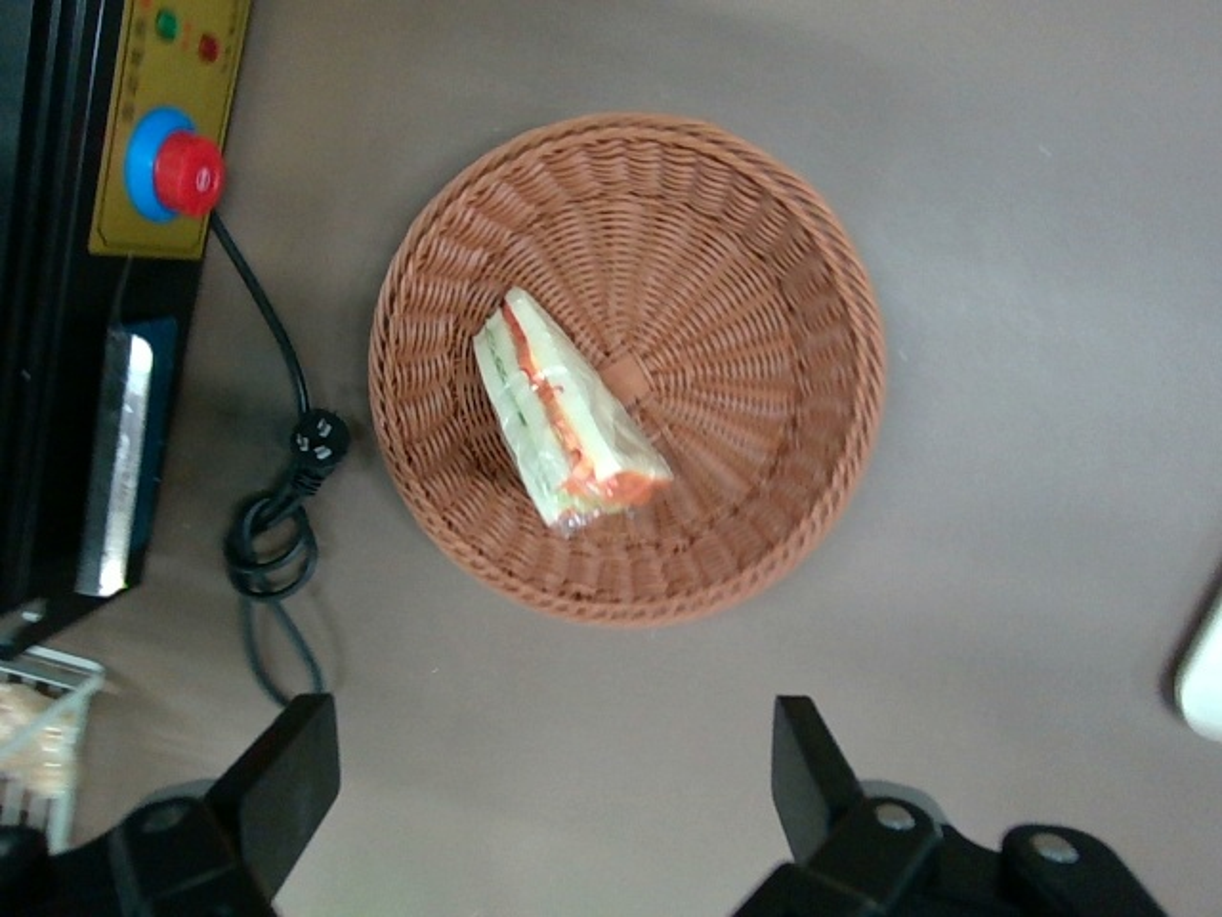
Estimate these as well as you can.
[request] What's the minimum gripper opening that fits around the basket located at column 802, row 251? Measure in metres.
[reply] 0.290 m
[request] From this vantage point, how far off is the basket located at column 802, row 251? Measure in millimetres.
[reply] 415 mm
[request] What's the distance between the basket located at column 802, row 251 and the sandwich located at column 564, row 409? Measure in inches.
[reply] 6.5 in
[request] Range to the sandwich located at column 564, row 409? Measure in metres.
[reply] 0.381 m
